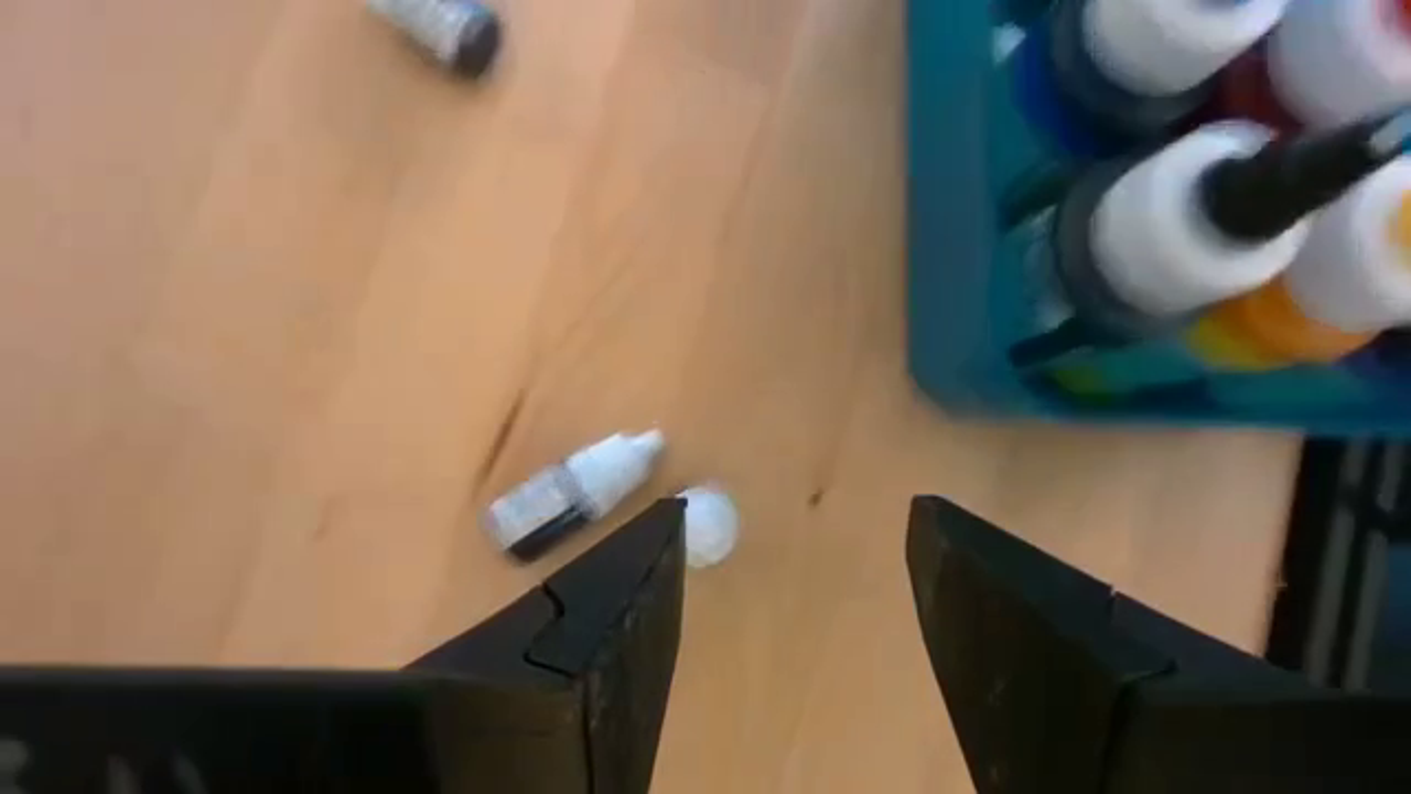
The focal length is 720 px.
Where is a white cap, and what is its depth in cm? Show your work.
Location: (711, 528)
Edge pixels: (706, 486), (716, 563)
Apparent size = √((716 - 706)² + (563 - 486)²) = 78 px
Real size ≈ 2.1 cm
Depth = focal length × real size / apparent size = 720 × 2.1 / 78 = 19.4 cm
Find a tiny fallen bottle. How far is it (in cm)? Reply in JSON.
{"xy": [569, 490], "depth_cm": 18.3}
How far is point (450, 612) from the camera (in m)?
0.191
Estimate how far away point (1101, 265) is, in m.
0.144
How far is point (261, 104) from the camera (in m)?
0.203
